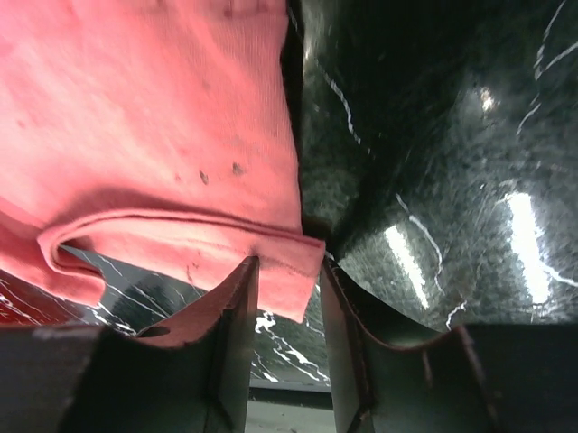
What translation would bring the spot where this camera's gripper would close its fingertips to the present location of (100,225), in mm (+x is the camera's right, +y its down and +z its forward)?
(-89, -17, 17)

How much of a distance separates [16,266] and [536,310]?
0.246 metres

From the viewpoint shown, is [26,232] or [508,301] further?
[26,232]

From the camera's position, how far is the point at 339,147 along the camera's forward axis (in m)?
0.109

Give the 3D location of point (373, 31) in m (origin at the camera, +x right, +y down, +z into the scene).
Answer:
(0.019, -0.045, 0.084)

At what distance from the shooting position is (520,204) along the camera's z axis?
0.104 metres

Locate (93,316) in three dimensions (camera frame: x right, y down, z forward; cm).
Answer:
(-16.3, 7.8, 28.6)

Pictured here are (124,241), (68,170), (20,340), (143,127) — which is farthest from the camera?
(124,241)

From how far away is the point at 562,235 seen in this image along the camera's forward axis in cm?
10.8

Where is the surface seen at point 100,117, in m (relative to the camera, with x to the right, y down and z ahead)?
(-0.069, -0.037, 0.125)

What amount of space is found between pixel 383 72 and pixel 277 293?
0.105m

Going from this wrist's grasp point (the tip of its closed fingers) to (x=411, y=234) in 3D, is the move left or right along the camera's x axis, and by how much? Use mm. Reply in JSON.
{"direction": "right", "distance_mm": 44}

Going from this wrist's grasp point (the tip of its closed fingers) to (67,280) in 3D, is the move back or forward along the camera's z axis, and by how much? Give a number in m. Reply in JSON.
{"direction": "forward", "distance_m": 0.045}

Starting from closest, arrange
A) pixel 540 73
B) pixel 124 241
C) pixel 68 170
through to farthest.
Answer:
pixel 540 73 → pixel 68 170 → pixel 124 241

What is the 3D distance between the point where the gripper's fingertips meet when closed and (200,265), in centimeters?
4.6

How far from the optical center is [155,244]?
168mm

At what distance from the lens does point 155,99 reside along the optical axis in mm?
113

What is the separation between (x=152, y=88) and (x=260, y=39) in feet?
0.136

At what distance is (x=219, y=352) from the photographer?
0.071 metres

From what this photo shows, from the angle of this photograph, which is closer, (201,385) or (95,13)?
(201,385)

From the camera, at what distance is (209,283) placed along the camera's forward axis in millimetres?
176

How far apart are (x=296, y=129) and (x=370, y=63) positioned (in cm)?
2.9

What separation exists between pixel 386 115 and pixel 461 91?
0.063 ft

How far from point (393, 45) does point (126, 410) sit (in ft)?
0.293

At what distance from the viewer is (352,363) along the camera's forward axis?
71 mm

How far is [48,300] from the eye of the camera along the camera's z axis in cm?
29.3

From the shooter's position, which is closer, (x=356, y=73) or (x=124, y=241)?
(x=356, y=73)
